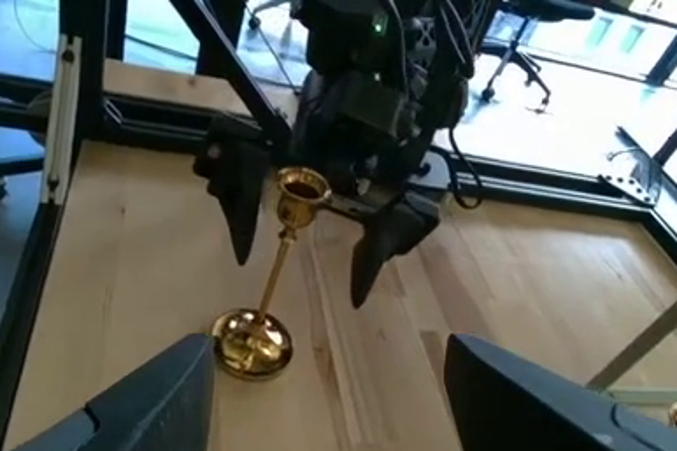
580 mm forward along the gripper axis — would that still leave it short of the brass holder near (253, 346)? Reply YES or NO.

NO

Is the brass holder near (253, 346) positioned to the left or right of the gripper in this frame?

left

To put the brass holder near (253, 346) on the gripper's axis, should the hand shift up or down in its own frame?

down

